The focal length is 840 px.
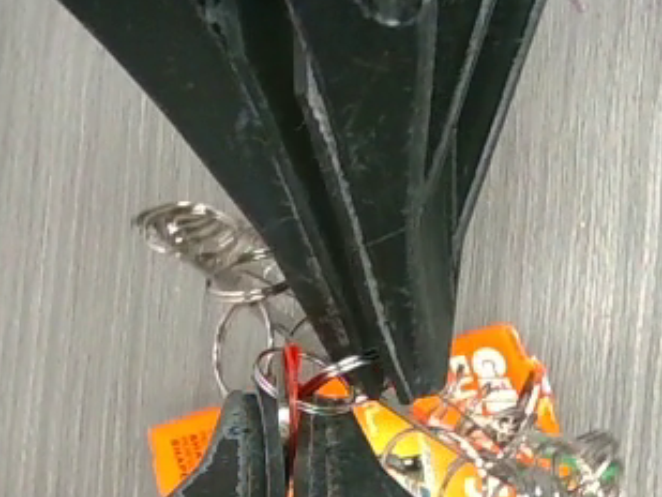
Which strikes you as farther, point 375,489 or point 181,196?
point 181,196

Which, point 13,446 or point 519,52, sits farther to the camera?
point 13,446

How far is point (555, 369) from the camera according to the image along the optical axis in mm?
370

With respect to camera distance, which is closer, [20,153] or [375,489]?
[375,489]

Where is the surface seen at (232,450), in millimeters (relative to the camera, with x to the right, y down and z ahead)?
(-13, 26, 108)

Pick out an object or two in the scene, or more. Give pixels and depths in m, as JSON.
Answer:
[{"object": "orange packet", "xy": [493, 373], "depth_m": 0.354}]

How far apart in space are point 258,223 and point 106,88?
0.344 metres

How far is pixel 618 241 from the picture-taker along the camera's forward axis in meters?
0.371

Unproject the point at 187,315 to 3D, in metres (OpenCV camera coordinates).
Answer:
(-0.072, 0.034, 0.418)

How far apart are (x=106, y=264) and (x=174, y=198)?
51mm

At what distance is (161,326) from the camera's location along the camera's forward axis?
1.381 ft

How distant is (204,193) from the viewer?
16.66 inches

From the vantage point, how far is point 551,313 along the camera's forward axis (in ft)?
1.226

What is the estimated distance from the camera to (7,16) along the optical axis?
0.468m

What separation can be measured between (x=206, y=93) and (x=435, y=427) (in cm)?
26.9

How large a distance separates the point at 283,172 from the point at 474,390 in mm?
254

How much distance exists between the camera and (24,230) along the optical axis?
44.9cm

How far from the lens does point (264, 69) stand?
114 mm
